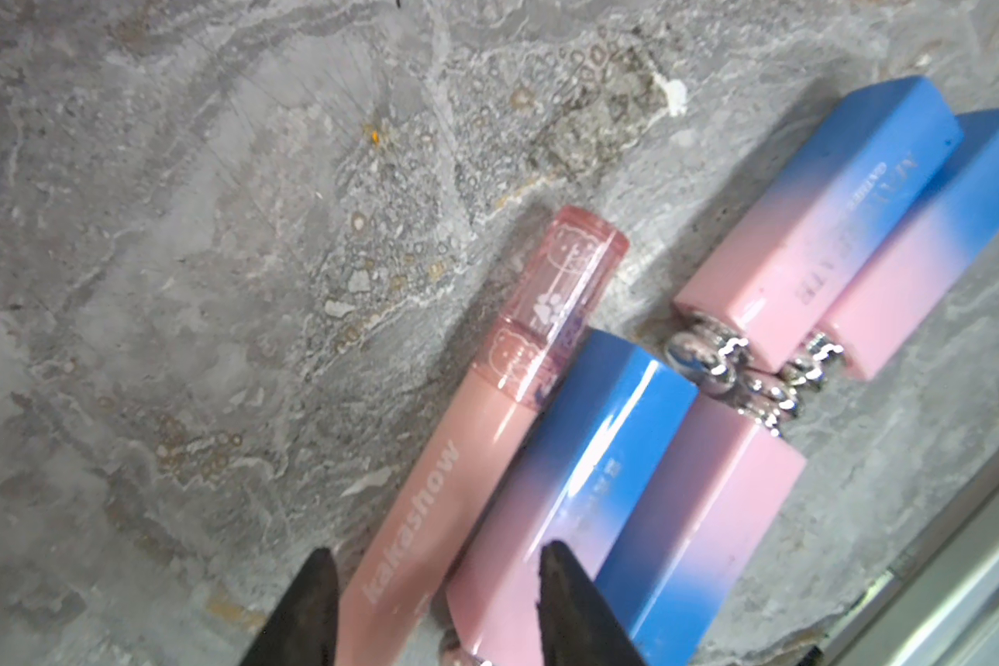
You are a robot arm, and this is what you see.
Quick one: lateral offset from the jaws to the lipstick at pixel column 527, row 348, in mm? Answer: Estimate: 18 millimetres to the right.
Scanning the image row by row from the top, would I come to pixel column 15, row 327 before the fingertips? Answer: Yes.
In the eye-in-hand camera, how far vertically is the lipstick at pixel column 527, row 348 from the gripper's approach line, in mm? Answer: 27 millimetres up relative to the gripper axis.
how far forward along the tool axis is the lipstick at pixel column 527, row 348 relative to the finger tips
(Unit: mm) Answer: About 26 millimetres, forward only.
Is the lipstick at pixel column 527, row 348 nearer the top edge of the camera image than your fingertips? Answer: Yes.
